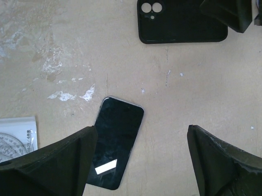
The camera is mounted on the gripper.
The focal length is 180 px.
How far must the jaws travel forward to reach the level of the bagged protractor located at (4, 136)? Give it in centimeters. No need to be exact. 5
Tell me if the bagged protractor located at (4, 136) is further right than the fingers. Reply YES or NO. NO
